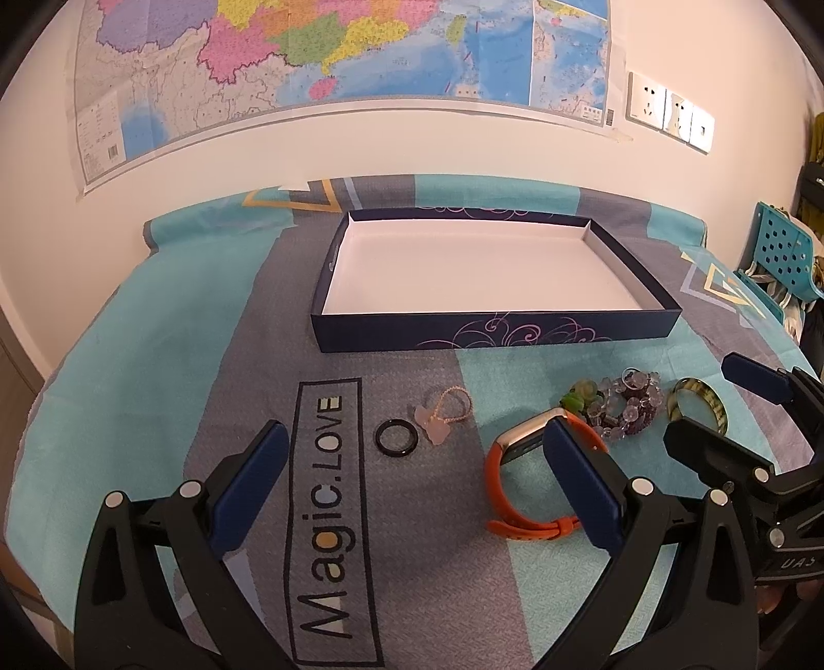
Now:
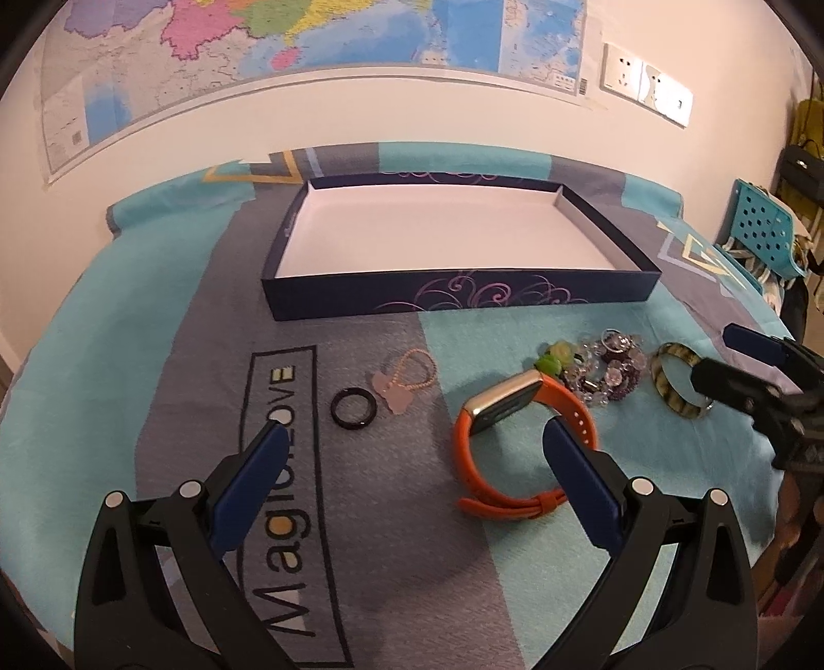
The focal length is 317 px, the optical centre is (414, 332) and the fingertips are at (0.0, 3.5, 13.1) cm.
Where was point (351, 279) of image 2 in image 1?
[395, 318]
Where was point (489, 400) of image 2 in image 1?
[519, 434]
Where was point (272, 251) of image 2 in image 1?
[319, 286]
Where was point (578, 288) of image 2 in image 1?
[602, 328]
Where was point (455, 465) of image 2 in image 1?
[486, 491]
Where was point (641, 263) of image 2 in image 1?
[663, 300]
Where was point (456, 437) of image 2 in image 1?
[487, 466]
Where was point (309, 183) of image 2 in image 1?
[349, 215]
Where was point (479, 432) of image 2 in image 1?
[508, 462]
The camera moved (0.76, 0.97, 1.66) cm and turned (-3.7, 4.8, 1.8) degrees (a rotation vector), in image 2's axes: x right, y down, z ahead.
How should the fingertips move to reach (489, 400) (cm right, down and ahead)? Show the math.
Same point in image 1: (519, 434)
Lens distortion: small
Without the rotation = (519, 434) rotated by (3.7, -4.8, -1.8) degrees = (491, 407)
Parallax in y = 407 - 400 = 7 px, too small to triangulate
Depth by eye ≈ 12.7 cm
Right of the camera = (x - centre x) × depth / focal length = (489 - 414) × 12.7 / 317 = 3.0 cm
Down from the camera = (y - centre y) × depth / focal length = (400 - 332) × 12.7 / 317 = 2.7 cm
Offset = (right, down, depth) - fingertips = (3.0, 2.7, 12.7) - (0.0, 3.5, 13.1) = (3.0, -0.8, -0.4) cm
Between the fingers? maybe
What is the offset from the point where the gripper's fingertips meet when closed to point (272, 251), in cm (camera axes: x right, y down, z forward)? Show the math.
Same point in image 1: (319, 286)
Lens distortion: too large to triangulate
Depth by eye ≈ 18.6 cm
Right of the camera ≈ -9.2 cm
Down from the camera ≈ -5.2 cm
Offset = (right, down, depth) - fingertips = (-9.2, -5.2, 18.6) - (0.0, 3.5, 13.1) = (-9.2, -8.7, 5.5) cm
Between the fingers? no
